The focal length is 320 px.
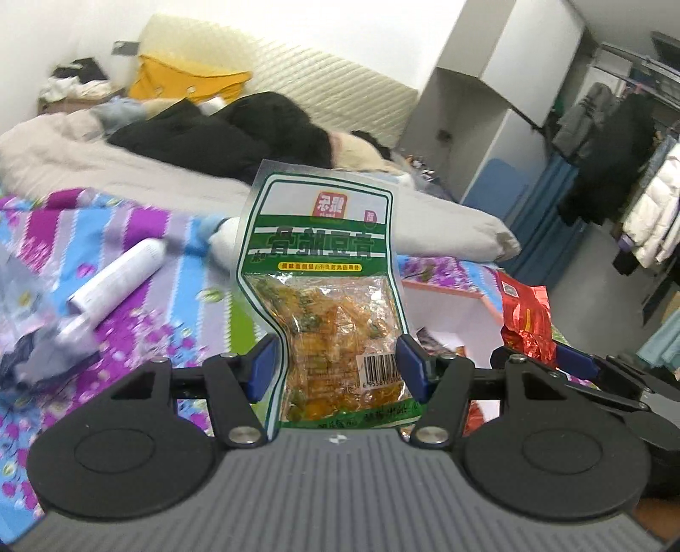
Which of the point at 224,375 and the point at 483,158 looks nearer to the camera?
the point at 224,375

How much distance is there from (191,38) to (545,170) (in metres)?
2.67

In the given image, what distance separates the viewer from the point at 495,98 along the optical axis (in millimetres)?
1734

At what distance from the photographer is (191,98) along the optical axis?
1.36 meters

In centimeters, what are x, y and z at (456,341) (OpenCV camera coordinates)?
(25.1, 16.3, 64.2)

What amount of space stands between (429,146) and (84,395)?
2.40 metres

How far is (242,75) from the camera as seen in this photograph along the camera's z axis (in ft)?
4.72

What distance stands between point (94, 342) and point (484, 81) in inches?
79.89

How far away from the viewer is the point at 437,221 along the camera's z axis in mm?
1016

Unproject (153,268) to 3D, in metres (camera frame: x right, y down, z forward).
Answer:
(-0.309, 0.004, 0.463)

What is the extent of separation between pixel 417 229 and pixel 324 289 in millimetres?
794

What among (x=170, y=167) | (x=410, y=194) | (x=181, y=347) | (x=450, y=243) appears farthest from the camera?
(x=410, y=194)

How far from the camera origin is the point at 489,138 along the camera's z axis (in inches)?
72.14

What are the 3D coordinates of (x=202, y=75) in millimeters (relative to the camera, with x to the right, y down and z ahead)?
(-723, -1001, 1341)

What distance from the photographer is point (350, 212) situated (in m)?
0.17

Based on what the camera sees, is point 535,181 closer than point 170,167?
No

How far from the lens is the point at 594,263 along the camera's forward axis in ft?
5.95

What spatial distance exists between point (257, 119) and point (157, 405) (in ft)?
3.08

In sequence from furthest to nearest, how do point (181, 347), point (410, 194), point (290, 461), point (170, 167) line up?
1. point (410, 194)
2. point (170, 167)
3. point (181, 347)
4. point (290, 461)

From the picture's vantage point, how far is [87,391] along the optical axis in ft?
0.87

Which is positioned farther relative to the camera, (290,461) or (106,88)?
(106,88)

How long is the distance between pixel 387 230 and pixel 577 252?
2.55 meters

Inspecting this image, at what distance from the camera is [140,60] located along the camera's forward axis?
1164 millimetres
